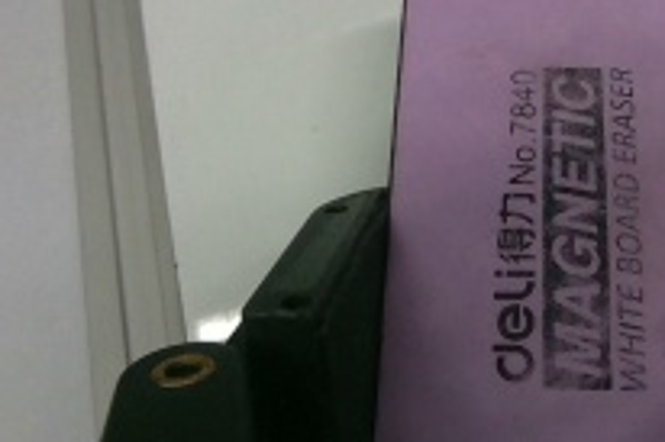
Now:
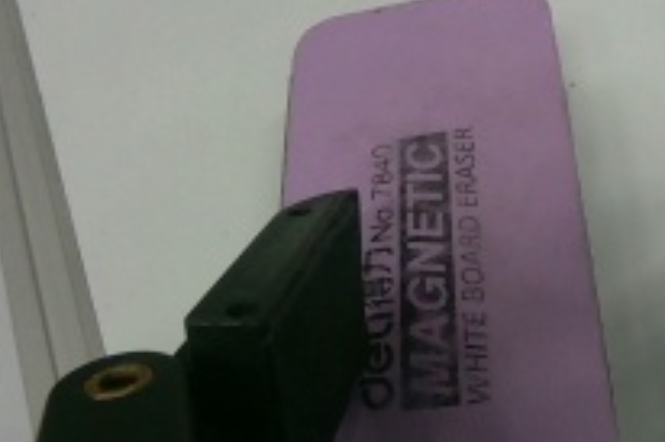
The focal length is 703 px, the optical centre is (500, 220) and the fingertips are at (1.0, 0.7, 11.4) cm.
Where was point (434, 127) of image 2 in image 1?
[586, 61]
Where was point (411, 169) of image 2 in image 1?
[559, 106]
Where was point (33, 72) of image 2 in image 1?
out of view
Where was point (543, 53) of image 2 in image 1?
out of view
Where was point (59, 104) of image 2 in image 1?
out of view
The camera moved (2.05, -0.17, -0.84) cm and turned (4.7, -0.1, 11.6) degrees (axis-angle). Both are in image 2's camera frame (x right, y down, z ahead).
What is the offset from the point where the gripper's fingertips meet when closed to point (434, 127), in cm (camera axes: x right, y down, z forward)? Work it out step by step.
Match in image 1: (586, 61)
Lens distortion: small
With the camera's turn undone = (586, 61) rotated by (-4.7, 0.1, -11.6) degrees = (558, 106)
Parallax in x = 558 - 434 = 124 px
Pixels from centre = 558 - 500 = 58 px
Depth = (focal length * move right - pixels from centre * move ahead) / parallax = (703 * 2.05 - 58 * (-0.84)) / 124 = (1441.15 - (-48.72)) / 124 = 1489.87 / 124 = 12.0 cm
Right of the camera = (x - centre x) * depth / focal length = (434 - 500) * 12.0 / 703 = -1.1 cm
Down from the camera = (y - centre y) * depth / focal length = (127 - 220) * 12.0 / 703 = -1.6 cm
Offset = (right, down, depth) - fingertips = (-1.1, -1.6, 12.0) - (1.0, 0.7, 11.4) = (-2.1, -2.3, 0.6) cm
Between the fingers? no
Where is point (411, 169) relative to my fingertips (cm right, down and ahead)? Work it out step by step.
Match in image 1: (559, 106)
Lens distortion: small
With the camera's turn undone = (559, 106) rotated by (-4.7, 0.1, -11.6) degrees = (542, 155)
Parallax in x = 542 - 411 = 131 px
Pixels from centre = 542 - 500 = 42 px
Depth = (focal length * move right - pixels from centre * move ahead) / parallax = (703 * 2.05 - 42 * (-0.84)) / 131 = (1441.15 - (-35.28)) / 131 = 1476.43 / 131 = 11.3 cm
Right of the camera = (x - centre x) * depth / focal length = (411 - 500) * 11.3 / 703 = -1.4 cm
Down from the camera = (y - centre y) * depth / focal length = (169 - 220) * 11.3 / 703 = -0.8 cm
Offset = (right, down, depth) - fingertips = (-1.4, -0.8, 11.3) - (1.0, 0.7, 11.4) = (-2.4, -1.5, -0.1) cm
Between the fingers? maybe
